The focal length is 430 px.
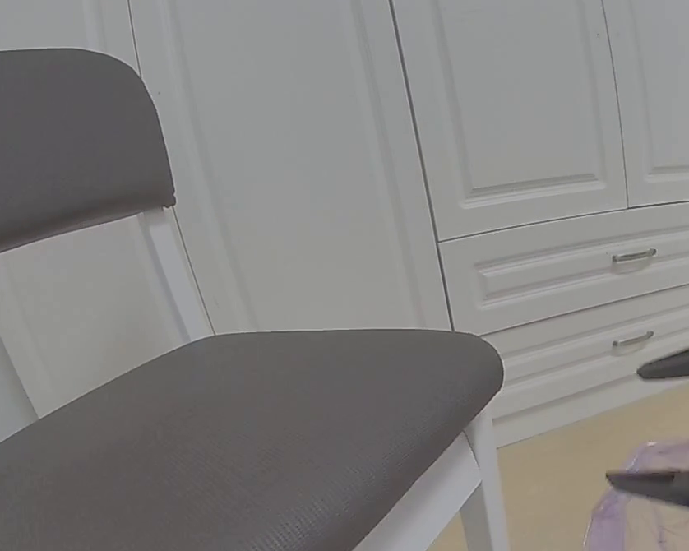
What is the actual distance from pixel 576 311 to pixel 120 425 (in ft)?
2.548

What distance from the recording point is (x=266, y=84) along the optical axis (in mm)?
679

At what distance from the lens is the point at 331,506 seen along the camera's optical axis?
0.133 metres

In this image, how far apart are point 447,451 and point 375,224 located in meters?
0.527

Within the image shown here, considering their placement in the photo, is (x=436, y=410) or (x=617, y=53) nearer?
(x=436, y=410)

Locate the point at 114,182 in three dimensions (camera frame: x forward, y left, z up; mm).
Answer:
(450, 244, 106)

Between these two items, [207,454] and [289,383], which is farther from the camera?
[289,383]

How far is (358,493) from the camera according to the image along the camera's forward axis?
0.140 metres

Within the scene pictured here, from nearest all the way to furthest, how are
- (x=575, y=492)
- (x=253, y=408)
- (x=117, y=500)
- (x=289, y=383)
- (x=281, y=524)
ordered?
1. (x=281, y=524)
2. (x=117, y=500)
3. (x=253, y=408)
4. (x=289, y=383)
5. (x=575, y=492)

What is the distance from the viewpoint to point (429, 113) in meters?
0.698

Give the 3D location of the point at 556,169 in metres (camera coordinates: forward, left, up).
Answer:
(0.721, -0.368, 0.208)

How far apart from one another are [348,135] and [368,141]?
0.033 m

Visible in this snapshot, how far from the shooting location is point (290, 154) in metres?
0.696

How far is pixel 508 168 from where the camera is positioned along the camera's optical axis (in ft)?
2.350

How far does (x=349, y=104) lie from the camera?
69.0 centimetres

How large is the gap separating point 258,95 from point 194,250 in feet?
0.851

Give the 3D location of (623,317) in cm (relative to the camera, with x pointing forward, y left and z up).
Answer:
(76.2, -57.1, -6.0)

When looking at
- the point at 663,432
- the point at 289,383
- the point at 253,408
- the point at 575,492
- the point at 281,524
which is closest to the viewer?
the point at 281,524

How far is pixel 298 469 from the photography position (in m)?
0.152

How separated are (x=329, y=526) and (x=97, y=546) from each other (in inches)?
3.74

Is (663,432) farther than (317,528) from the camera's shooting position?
Yes

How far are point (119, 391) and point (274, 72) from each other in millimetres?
534

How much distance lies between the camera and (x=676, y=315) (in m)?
0.767
